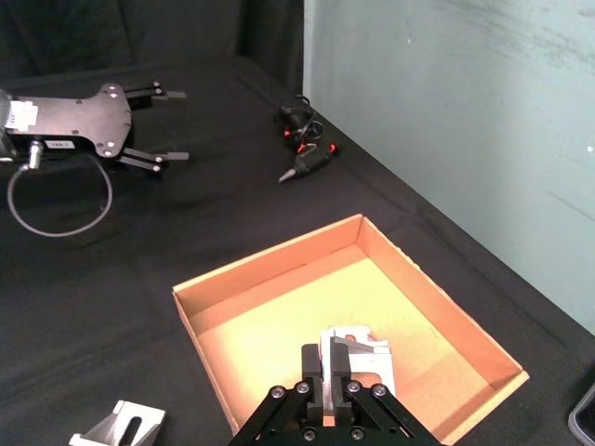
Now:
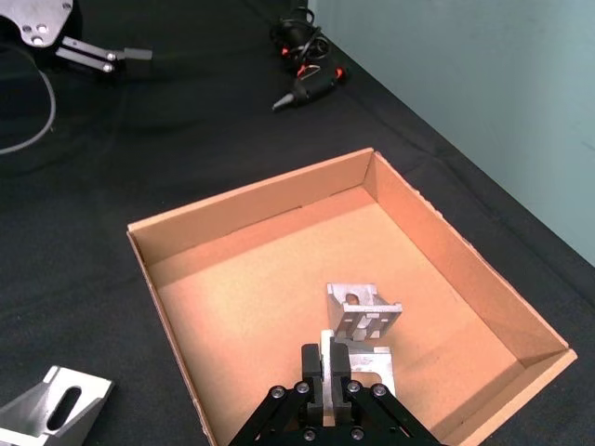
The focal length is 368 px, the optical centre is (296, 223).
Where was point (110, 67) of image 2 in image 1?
[158, 167]
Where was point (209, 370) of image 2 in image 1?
[239, 400]
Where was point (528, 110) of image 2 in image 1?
[500, 165]
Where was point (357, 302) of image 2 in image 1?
[354, 340]
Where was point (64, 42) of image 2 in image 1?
[125, 151]
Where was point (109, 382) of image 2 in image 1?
[163, 411]
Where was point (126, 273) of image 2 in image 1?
[169, 325]
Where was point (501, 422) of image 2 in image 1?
[467, 429]
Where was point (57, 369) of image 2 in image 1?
[122, 403]
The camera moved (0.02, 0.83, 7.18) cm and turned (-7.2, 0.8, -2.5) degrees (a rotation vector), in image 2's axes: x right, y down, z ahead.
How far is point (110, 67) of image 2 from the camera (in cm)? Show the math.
Same point in image 1: (158, 167)
Lens distortion: small
Corrected for the turn = (158, 167) rotated by (7.2, -0.8, 2.5) degrees = (152, 112)
Shift in y = 112 - 67 = 45 px
Pixels from centre = 112 - 223 = -111 px
Depth = (focal length * move down - pixels from centre * move ahead) / shift = (368 * 0.83 - (-111) * 7.18) / 45 = (305.44 - (-796.98)) / 45 = 1102.42 / 45 = 24.5 cm
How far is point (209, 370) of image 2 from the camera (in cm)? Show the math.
Same point in image 1: (239, 400)
Lens distortion: small
Corrected for the turn = (239, 400) rotated by (7.2, -0.8, 2.5) degrees = (230, 344)
Shift in y = 344 - 370 = -26 px
Pixels from centre = 344 - 223 = 121 px
Depth = (focal length * move down - pixels from centre * move ahead) / shift = (368 * 0.83 - 121 * 7.18) / (-26) = (305.44 - 868.78) / (-26) = -563.34 / (-26) = 21.7 cm
